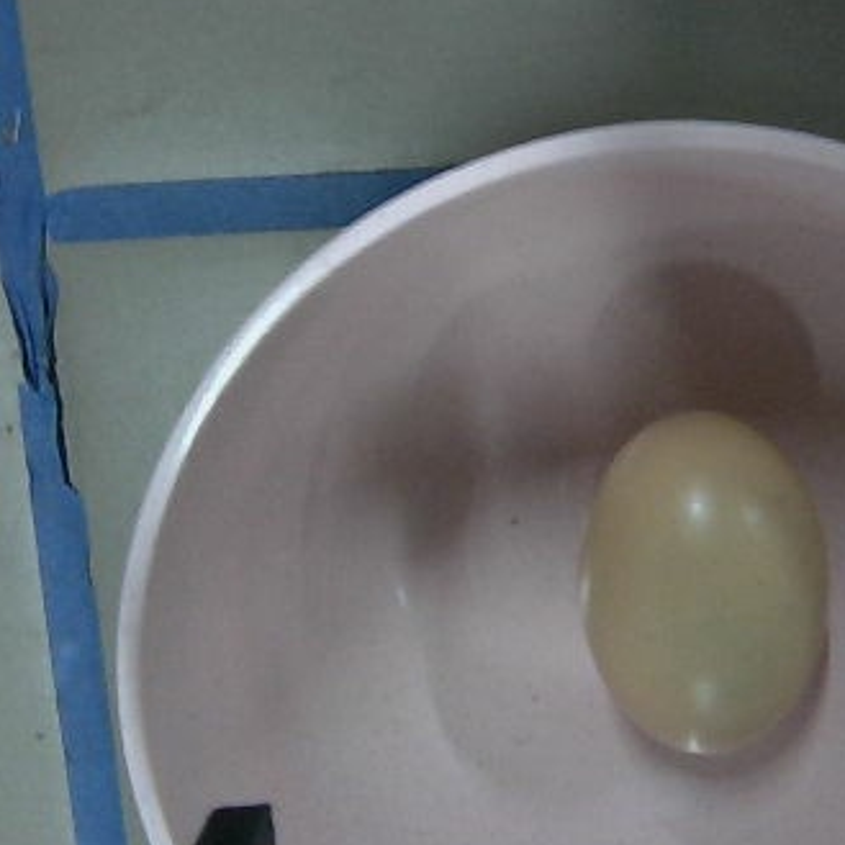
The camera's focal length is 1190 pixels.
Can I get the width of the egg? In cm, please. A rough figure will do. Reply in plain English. Maybe 4 cm.
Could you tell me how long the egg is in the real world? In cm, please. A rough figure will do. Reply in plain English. About 6 cm, I think.
